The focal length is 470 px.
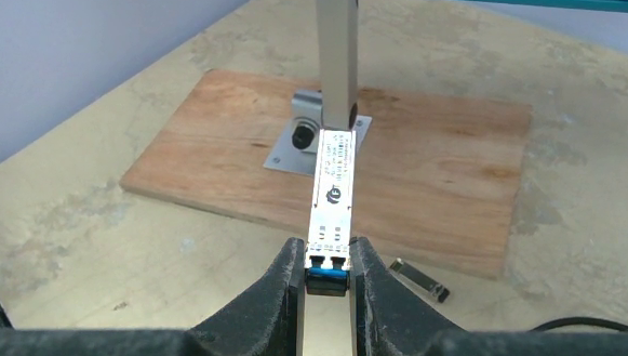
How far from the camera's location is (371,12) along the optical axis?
0.721 meters

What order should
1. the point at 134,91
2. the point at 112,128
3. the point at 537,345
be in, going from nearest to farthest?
the point at 537,345
the point at 112,128
the point at 134,91

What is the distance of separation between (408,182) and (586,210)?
0.561 ft

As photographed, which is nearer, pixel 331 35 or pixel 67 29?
pixel 331 35

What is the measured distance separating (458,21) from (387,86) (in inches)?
6.44

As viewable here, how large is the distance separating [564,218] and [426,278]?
14.8 cm

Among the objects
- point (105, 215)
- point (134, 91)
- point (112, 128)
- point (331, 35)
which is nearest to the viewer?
point (331, 35)

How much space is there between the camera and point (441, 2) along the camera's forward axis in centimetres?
70.1

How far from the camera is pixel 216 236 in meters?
0.503

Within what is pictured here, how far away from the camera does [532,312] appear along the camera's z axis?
1.252 ft

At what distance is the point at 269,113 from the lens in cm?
59.9

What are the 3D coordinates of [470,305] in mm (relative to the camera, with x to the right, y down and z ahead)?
(136, 111, 397)

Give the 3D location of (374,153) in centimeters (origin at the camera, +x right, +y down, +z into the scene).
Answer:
(6.7, -2.7, 51.7)

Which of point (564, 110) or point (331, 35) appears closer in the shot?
point (331, 35)

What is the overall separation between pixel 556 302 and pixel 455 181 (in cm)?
14.7

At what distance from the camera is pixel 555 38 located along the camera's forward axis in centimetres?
60.1

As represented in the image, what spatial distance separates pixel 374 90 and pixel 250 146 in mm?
168

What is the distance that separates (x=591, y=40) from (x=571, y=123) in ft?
0.516

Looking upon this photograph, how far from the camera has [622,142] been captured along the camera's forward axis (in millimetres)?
475

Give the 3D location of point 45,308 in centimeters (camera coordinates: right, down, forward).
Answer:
(-27.6, 13.5, 48.6)

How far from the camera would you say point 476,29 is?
64.4 cm

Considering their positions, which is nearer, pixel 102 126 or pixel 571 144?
pixel 571 144

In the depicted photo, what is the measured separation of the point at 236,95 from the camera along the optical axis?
636 mm
